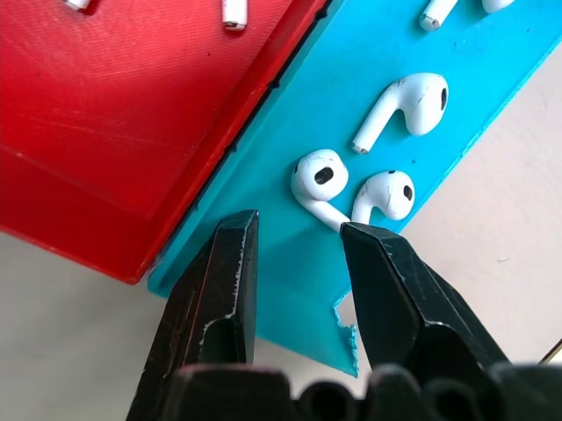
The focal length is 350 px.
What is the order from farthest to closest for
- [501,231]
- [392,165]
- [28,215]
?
[501,231] → [392,165] → [28,215]

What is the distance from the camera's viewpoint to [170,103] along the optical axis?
0.096 meters

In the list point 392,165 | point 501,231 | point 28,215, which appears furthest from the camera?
point 501,231

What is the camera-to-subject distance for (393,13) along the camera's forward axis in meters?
0.098

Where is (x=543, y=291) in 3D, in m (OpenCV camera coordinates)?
(0.125, 0.039, 0.161)

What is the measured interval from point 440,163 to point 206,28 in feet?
0.284

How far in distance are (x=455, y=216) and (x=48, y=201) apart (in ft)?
0.448

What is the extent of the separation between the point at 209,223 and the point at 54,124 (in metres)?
0.049

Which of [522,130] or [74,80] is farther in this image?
[522,130]

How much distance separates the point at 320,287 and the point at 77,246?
3.06 inches

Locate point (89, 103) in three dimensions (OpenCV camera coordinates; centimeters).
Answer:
(-5.0, -2.8, 9.2)

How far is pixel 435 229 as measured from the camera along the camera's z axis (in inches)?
5.28

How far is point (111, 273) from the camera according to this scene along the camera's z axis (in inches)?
3.34

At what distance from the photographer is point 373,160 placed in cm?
11.3

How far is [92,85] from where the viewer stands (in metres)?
0.091

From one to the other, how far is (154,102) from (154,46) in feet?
0.046

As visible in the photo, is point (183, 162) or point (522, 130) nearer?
point (183, 162)

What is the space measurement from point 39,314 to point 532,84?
18.1cm

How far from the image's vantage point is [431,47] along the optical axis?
0.341 feet

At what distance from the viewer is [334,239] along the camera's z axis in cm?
11.9

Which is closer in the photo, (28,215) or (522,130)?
(28,215)

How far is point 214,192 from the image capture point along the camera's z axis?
0.076 m

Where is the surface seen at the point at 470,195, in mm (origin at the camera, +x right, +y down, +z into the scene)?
(74, -5, 132)
